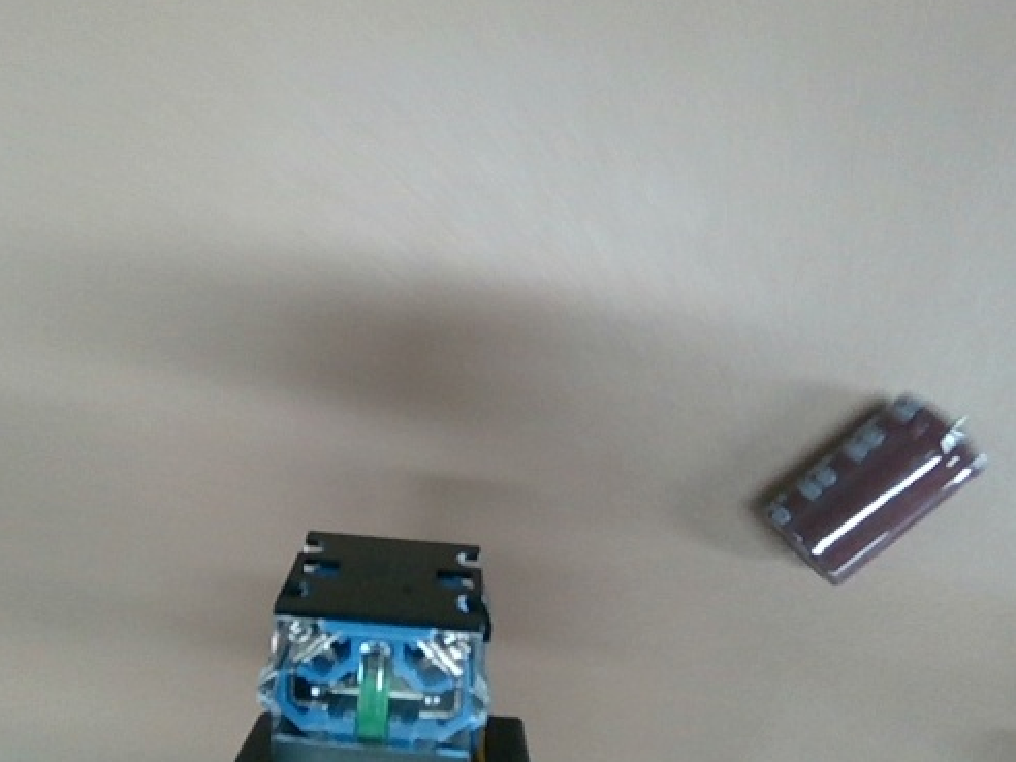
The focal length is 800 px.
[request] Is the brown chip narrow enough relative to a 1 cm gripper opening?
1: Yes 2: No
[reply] 2
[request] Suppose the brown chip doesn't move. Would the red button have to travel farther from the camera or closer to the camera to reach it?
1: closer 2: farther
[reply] 2
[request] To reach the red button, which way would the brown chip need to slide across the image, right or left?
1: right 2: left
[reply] 2
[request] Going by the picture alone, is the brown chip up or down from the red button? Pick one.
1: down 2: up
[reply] 2
